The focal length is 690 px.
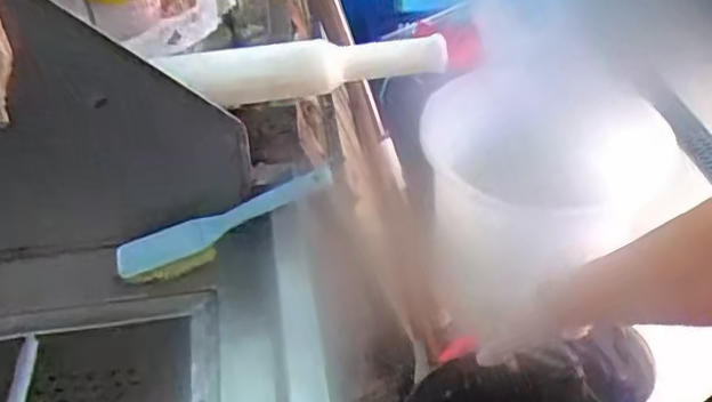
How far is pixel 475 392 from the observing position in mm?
1001

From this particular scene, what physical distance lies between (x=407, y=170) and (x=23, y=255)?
65.3 centimetres

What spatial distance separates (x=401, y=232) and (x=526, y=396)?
40.5 centimetres

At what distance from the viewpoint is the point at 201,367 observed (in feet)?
2.048

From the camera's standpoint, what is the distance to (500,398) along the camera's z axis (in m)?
1.005

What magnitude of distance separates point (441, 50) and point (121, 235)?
1.270 ft

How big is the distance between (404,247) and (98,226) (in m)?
0.709

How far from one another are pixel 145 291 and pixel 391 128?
0.573 metres

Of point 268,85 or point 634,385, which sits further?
point 634,385

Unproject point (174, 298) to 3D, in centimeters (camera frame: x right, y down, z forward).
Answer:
(-17.8, 9.6, 67.7)

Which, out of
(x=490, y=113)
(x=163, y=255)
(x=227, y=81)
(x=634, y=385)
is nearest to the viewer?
(x=227, y=81)

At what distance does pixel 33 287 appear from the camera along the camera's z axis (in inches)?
29.24

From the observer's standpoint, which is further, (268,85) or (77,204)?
(77,204)

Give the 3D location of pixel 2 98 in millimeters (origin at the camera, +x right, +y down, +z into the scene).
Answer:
(-299, -87, 585)

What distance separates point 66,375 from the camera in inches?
27.21

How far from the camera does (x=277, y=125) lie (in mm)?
734

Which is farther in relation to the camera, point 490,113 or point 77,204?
point 490,113

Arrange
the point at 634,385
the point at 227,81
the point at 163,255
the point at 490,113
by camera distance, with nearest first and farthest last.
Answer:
the point at 227,81 < the point at 163,255 < the point at 634,385 < the point at 490,113

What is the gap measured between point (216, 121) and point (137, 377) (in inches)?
11.06

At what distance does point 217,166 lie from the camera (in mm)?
694

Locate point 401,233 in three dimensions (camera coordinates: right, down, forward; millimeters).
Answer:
(85, 61, 1303)

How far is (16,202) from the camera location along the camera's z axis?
68.0 cm

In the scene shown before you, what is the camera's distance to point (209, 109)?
25.12 inches
